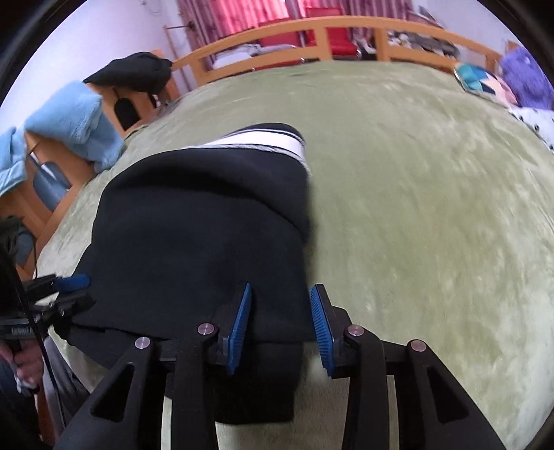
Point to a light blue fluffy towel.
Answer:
(72,124)

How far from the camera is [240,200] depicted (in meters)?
0.139

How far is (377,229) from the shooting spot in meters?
0.189

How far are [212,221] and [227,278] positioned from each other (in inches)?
1.55

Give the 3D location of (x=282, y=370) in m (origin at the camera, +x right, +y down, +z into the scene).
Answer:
(0.002, 0.073, 0.101)

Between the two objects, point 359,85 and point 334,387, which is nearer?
point 334,387

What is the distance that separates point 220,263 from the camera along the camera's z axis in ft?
0.410

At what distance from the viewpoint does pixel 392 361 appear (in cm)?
6.3

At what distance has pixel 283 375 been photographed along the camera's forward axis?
0.101 meters

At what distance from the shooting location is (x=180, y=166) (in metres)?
0.143

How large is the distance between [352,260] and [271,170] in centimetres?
10.1

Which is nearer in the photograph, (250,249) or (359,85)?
(250,249)

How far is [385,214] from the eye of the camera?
197 millimetres

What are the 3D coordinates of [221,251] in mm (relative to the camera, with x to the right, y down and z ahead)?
(-35, 9, 127)

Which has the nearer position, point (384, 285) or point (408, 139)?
point (384, 285)

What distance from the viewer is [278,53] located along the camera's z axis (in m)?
0.733

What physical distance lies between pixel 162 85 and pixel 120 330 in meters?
1.044

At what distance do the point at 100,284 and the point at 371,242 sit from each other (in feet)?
0.796
